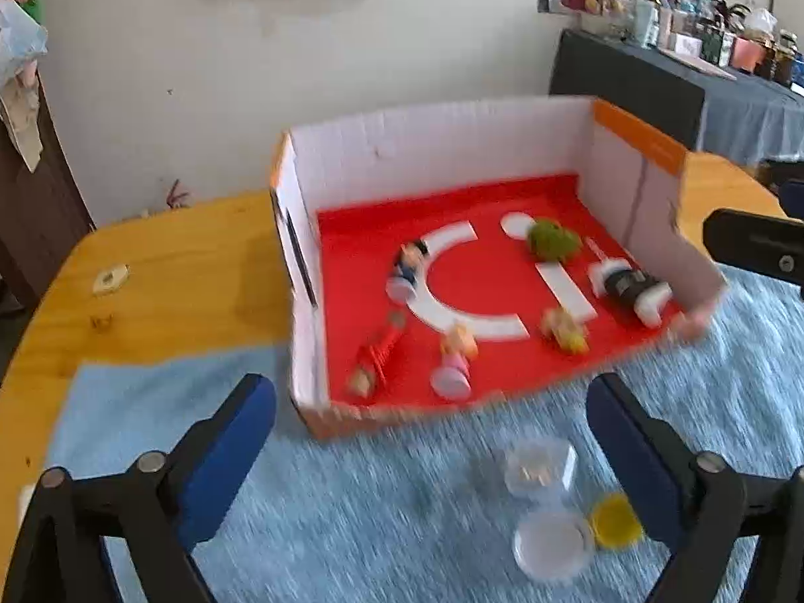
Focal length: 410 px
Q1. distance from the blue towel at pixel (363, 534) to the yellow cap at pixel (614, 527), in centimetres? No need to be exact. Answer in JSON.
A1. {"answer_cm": 13}

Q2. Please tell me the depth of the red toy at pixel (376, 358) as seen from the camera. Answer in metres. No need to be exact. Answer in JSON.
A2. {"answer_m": 0.25}

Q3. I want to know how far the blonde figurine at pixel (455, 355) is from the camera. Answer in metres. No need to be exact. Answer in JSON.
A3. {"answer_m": 0.25}

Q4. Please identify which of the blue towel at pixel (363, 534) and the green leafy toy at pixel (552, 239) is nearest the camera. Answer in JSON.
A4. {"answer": "blue towel"}

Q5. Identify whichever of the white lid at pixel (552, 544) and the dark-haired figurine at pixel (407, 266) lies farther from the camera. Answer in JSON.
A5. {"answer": "dark-haired figurine"}

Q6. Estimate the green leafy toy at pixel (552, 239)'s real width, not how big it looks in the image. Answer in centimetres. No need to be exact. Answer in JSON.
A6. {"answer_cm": 5}

